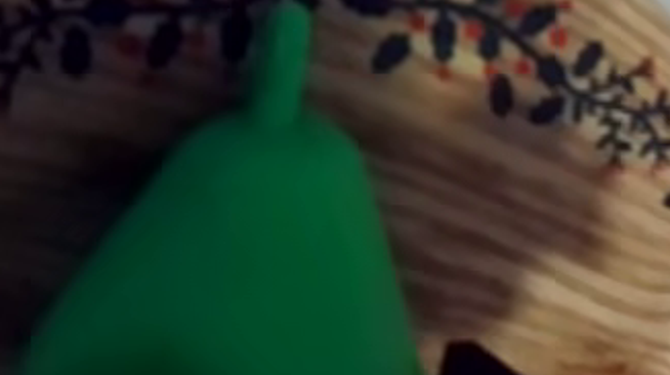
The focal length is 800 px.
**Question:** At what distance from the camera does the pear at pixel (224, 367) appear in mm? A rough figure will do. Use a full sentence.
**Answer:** The distance between the lens and the pear at pixel (224, 367) is 86 mm.

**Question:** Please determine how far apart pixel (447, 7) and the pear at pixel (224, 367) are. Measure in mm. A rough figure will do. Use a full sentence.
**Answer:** The distance from pixel (447, 7) to the pear at pixel (224, 367) is 70 mm.

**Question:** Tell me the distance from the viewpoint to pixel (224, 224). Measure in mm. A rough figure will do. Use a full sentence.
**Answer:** The camera is separated from pixel (224, 224) by 94 mm.

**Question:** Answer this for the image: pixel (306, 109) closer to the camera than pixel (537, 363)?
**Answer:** yes

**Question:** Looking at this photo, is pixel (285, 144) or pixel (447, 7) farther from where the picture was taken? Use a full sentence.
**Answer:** Between pixel (447, 7) and pixel (285, 144), the one that lies farther from the camera is pixel (447, 7).

